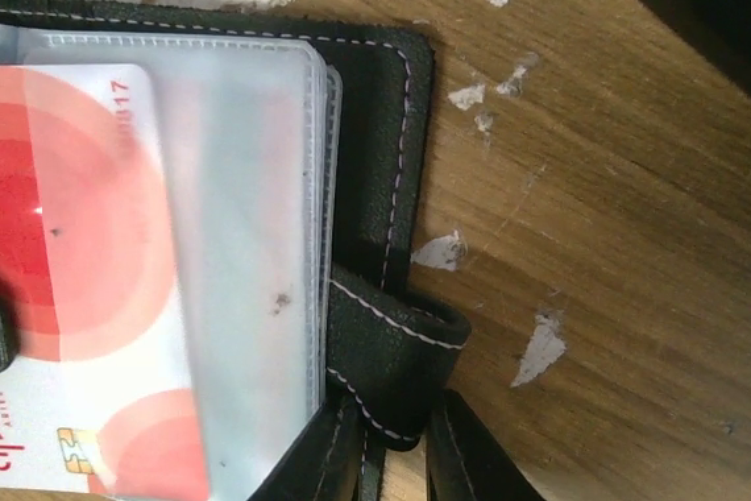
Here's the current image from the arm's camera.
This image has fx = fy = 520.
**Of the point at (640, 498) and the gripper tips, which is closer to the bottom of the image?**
The point at (640, 498) is nearer the bottom of the image than the gripper tips.

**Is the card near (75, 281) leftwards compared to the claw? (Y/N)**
Y

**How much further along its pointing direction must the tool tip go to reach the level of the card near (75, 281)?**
Close to 0.7 cm.

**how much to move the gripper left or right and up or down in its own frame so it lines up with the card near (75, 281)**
It's 5.7 cm to the left and 2.5 cm up in the gripper's frame.

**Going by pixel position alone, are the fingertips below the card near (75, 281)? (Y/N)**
Y.

